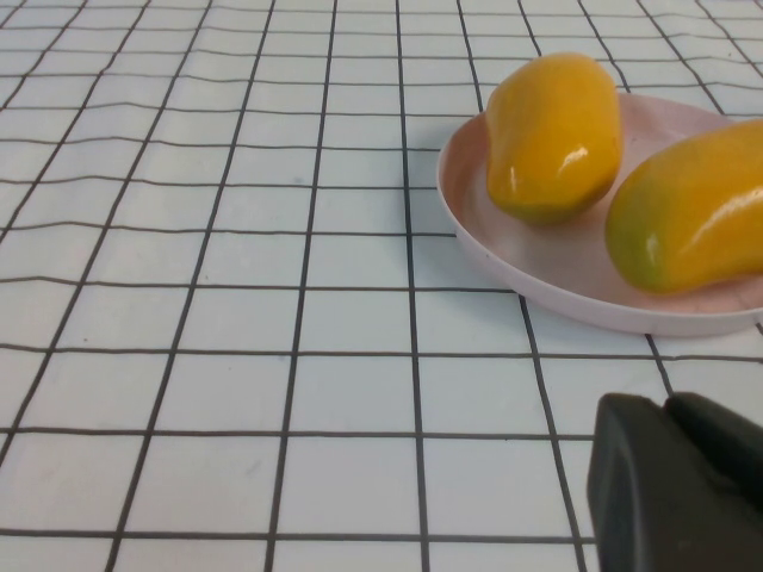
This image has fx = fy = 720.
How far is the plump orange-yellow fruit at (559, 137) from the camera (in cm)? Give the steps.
True size: about 5.7 cm
Opposite edges: (488, 140), (621, 136)
Size in pixels = sqrt((621 - 488)^2 + (140 - 136)^2) = 133 px
Distance from the camera = focal length * true size / size in pixels = 720 * 5.7 / 133 = 30.9 cm
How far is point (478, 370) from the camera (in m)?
0.276
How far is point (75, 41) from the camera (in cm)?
50.1
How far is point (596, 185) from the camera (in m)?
0.311
